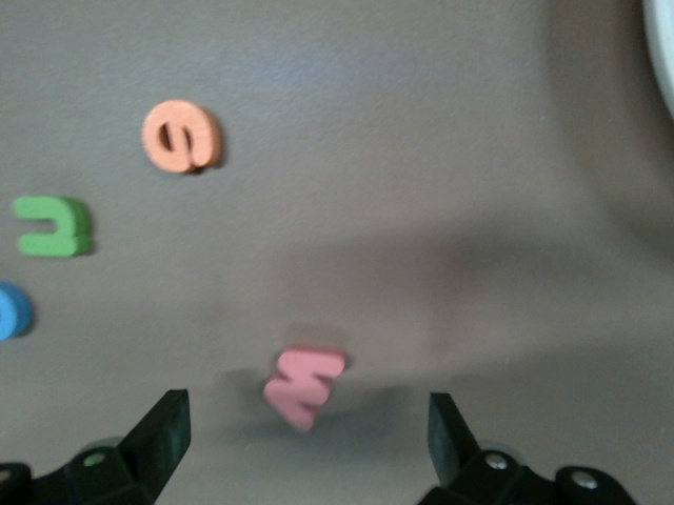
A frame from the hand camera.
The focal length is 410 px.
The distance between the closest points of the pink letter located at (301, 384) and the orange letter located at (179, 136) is 7.6 centimetres.
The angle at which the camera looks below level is 78°.
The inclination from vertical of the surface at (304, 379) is 87°.
